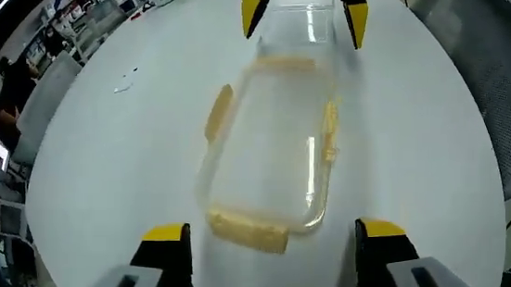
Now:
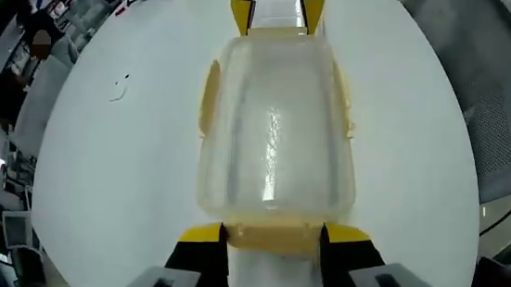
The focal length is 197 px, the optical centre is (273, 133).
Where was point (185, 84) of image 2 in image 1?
[192, 80]
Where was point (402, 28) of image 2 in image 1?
[413, 34]
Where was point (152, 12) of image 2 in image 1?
[166, 18]
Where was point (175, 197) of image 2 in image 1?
[166, 193]
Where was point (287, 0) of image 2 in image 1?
[299, 7]
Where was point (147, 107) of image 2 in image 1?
[151, 101]
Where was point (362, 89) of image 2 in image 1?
[376, 87]
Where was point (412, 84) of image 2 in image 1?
[427, 84]
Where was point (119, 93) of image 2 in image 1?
[125, 89]
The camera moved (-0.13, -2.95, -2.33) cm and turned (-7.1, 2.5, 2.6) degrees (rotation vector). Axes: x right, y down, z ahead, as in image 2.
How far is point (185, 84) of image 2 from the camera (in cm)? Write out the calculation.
Same point in image 1: (192, 80)
Lens distortion: too large to triangulate
Estimated depth ≈ 26.4 cm
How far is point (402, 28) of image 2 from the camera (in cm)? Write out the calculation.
Same point in image 1: (413, 34)
Lens distortion: too large to triangulate
Estimated depth ≈ 26.4 cm
